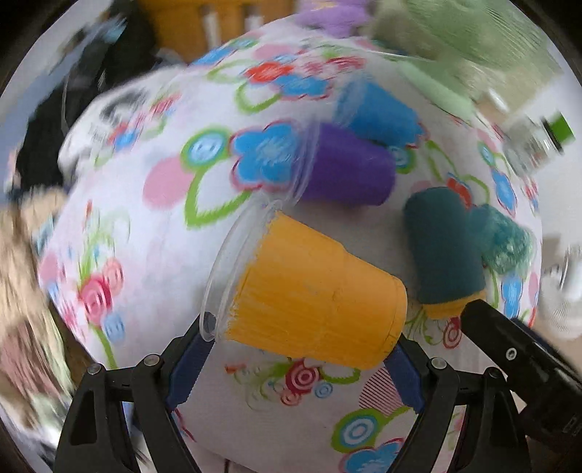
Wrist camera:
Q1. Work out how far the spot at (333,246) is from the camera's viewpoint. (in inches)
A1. 3.7 in.

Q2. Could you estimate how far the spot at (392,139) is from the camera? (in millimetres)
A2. 192 mm.

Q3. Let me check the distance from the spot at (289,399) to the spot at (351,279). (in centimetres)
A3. 13.8 cm.

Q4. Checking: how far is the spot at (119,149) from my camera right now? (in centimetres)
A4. 18.9 cm.

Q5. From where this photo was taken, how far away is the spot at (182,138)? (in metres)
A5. 0.198 m.

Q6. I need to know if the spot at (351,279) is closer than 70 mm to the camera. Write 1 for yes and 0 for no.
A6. 0

